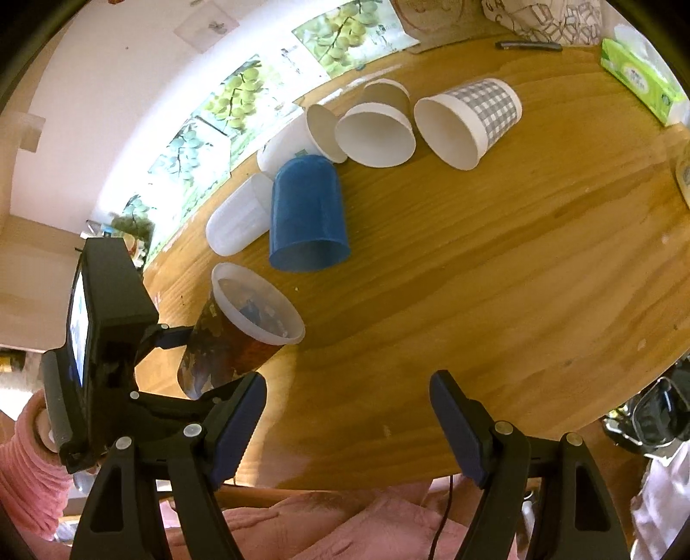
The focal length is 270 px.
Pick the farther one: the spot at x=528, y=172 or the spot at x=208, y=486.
the spot at x=528, y=172

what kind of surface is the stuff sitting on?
It's a wooden tabletop with visible grain.

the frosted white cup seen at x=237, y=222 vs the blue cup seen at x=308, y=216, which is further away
the frosted white cup

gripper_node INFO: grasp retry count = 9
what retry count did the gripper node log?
It logged a grasp retry count of 9.

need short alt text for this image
Wrist-camera view of several cups lying or standing on a wooden table, with dark gripper fingers in the foreground.

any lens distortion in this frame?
Yes, it looks like a wide fisheye view, with curved edges and dark corners.

